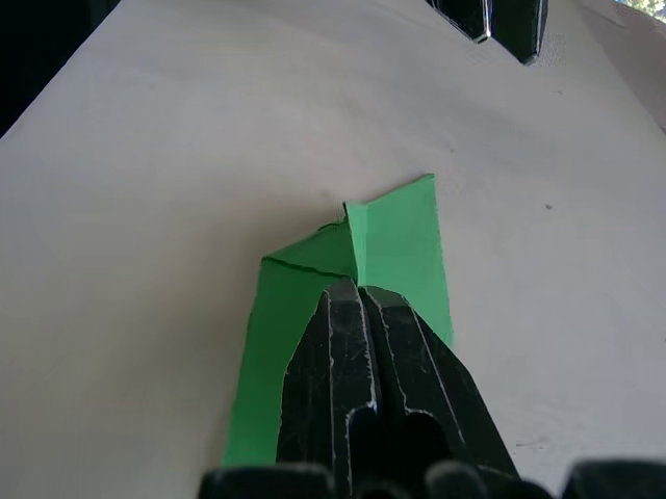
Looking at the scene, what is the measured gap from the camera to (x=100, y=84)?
14.3cm

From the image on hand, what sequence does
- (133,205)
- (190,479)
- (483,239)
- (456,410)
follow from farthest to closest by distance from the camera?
(483,239) > (133,205) > (190,479) > (456,410)

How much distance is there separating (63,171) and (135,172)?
2.0cm

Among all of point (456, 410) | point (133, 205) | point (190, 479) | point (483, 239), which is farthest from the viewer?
point (483, 239)

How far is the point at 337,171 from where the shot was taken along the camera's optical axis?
16.6 cm

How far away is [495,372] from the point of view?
14.7cm

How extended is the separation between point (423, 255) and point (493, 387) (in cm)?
5.3

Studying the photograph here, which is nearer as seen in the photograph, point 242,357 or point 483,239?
point 242,357

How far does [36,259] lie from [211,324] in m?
0.049

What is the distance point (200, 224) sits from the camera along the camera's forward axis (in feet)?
0.432

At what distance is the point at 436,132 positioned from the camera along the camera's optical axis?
20.6 centimetres

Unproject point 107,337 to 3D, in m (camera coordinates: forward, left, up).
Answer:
(0.107, 0.060, -0.024)

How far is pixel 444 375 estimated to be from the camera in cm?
6.4

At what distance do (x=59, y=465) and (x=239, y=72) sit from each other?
15.1cm

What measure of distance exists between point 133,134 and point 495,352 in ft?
0.497

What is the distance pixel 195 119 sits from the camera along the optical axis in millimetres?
152

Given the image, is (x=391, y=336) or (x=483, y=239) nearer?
(x=391, y=336)

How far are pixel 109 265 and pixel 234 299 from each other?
3.6cm

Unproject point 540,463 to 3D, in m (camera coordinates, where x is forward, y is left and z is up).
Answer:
(0.132, -0.068, -0.071)

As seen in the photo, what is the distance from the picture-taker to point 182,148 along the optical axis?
14.3 cm

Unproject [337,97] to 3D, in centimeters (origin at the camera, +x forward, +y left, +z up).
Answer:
(19.1, -0.2, 7.0)

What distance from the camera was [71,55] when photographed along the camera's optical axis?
0.145m

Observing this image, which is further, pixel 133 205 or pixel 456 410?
pixel 133 205
